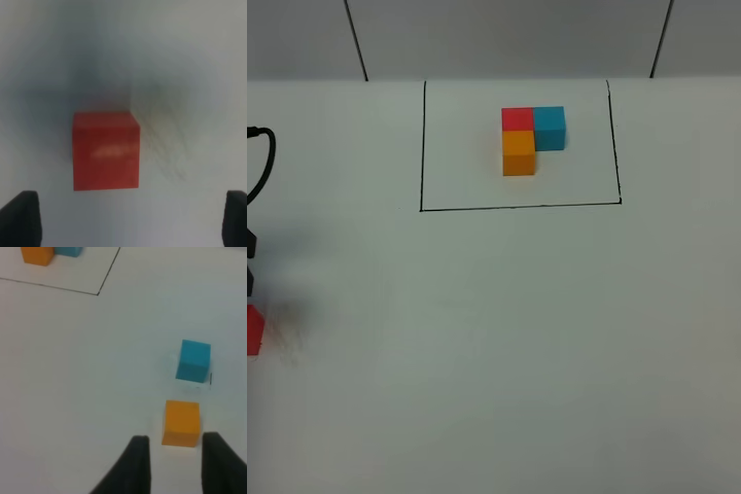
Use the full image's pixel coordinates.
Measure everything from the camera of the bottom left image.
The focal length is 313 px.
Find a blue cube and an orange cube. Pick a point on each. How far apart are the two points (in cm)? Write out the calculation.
Blue cube: at (193, 361), depth ≈ 41.0 cm
Orange cube: at (181, 423), depth ≈ 35.0 cm
Offset across the image ≈ 7.3 cm
Depth offset = 41.0 - 35.0 = 6.0 cm
Total distance = sqrt(offset across the image^2 + depth offset^2) = sqrt(7.3^2 + 6.0^2) = 9.4 cm
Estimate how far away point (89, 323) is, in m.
0.49
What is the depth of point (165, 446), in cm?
37.3
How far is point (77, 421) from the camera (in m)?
0.38
